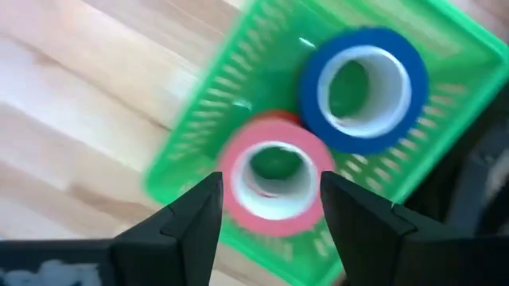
Q1. Which direction, as seen by the camera, would carry the blue tape roll near (362, 79) toward the pinkish-red roll near (273, 171) rather than away from it: right or left?
A1. Left.

Q2. Counting everything to the gripper's left as seen by the camera, is the blue tape roll near (362, 79) one of the things counted?
A2. No.

Q3. A horizontal line sweeps up the photo from the bottom edge. Which of the pinkish-red roll near (273, 171) or the blue tape roll near (362, 79) does it touch first?
A3. The pinkish-red roll.

